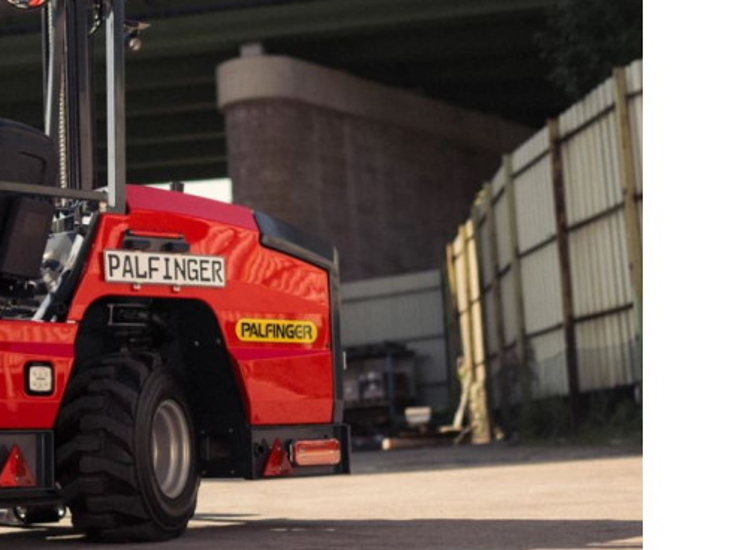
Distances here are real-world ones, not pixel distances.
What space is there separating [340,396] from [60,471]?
6.41ft

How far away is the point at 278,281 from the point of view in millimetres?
8969

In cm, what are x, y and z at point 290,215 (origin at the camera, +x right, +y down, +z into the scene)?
(-157, -124, 3629)

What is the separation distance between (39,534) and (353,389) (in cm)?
2866

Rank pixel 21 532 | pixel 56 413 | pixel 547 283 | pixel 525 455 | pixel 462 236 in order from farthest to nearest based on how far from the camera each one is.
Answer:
1. pixel 462 236
2. pixel 547 283
3. pixel 525 455
4. pixel 21 532
5. pixel 56 413

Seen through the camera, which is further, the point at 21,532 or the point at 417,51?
the point at 417,51

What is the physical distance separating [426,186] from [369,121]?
3.17m

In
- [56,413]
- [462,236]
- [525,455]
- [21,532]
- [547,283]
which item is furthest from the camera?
[462,236]

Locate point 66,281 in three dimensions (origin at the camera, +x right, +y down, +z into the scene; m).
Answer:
(-1.37, 0.03, 7.82)

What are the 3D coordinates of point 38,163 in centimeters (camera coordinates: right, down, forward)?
(-156, -53, 811)

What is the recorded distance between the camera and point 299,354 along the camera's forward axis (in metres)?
9.03

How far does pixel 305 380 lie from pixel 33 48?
2125cm

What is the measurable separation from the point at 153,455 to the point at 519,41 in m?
29.2

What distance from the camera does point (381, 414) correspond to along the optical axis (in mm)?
36261

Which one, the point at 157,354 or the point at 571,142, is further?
the point at 571,142

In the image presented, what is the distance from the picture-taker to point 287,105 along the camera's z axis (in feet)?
118

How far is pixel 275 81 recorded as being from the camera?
117 feet

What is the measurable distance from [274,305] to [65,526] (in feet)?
6.05

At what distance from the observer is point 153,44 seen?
3394 centimetres

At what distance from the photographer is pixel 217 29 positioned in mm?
34425

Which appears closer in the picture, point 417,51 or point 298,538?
point 298,538

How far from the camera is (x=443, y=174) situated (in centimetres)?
4167

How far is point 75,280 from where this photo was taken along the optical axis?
25.7 feet
